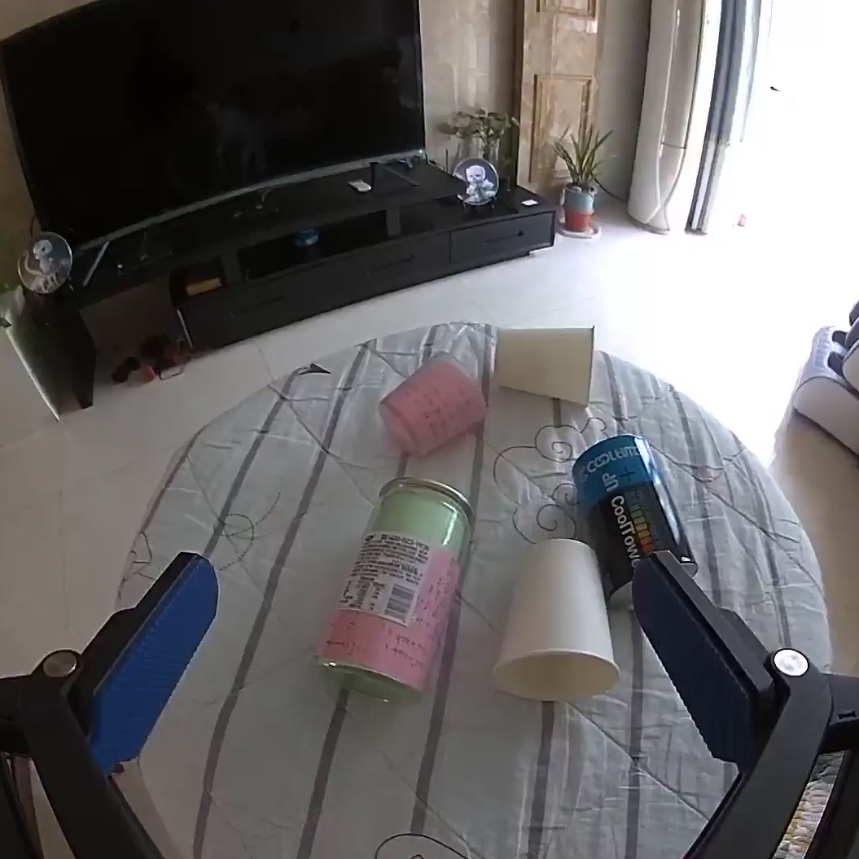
Imagine walking toward the camera from a point far beyond both objects along its line of sight. Which would you reach first, the white paper cup at pixel (556,649) or the small pink cylinder at pixel (439,402)?
A. the white paper cup B. the small pink cylinder
B
If a robot that mixes up left and right were told to grab the one on the left in this view, which of the small pink cylinder at pixel (439,402) or the blue-and-black can at pixel (624,501) would it grab?
A. the blue-and-black can B. the small pink cylinder
A
Comparing closeness to the camera, which of these claims is accurate: the small pink cylinder at pixel (439,402) is nearer or the white paper cup at pixel (556,649) is nearer?
A. the white paper cup is nearer B. the small pink cylinder is nearer
A
After turning the image a quarter turn counterclockwise, would the small pink cylinder at pixel (439,402) sit below or above the blue-and-black can at pixel (624,501)?
A. above B. below
B
